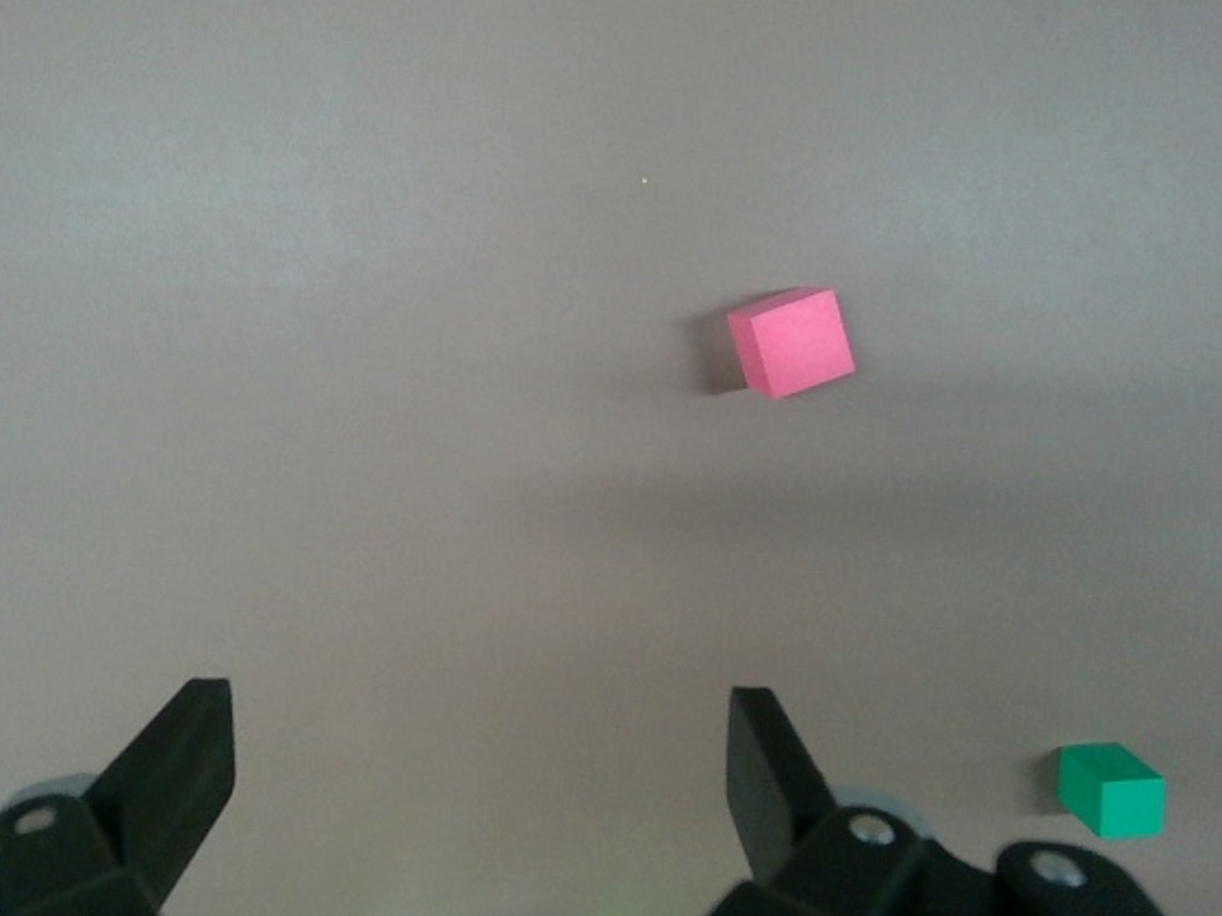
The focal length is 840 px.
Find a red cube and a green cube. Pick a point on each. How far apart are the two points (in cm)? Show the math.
Red cube: pixel (791, 344), depth ≈ 56.8 cm
Green cube: pixel (1110, 789), depth ≈ 64.3 cm
Gap across the image ≈ 43.1 cm
Depth gap = 64.3 − 56.8 = 7.5 cm
Total distance = √(gap across the image² + depth gap²) = √(43.1² + 7.5²) = 43.7 cm
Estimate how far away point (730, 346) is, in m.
0.628
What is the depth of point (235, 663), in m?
0.658
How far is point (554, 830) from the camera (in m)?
0.691
